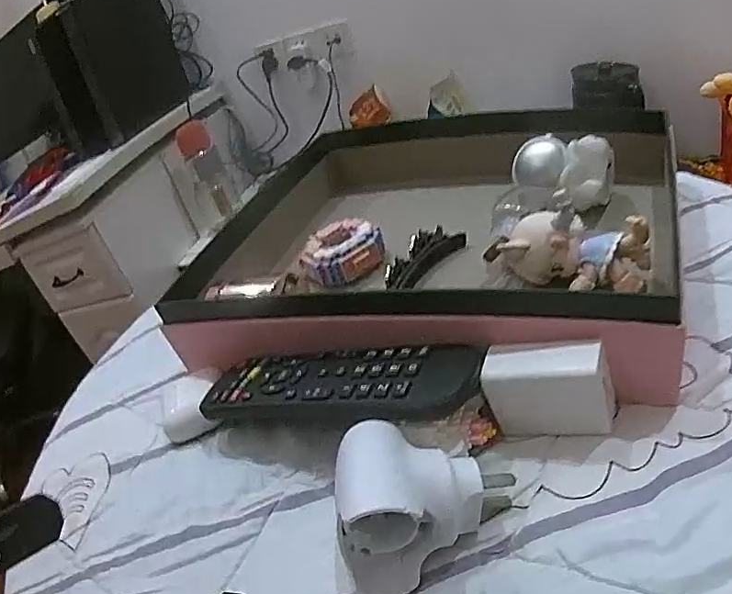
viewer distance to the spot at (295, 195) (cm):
44.7
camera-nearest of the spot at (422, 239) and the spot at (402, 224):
spot at (422, 239)
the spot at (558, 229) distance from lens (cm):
28.3
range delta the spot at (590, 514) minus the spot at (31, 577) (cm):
-7.1
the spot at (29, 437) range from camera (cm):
171.1
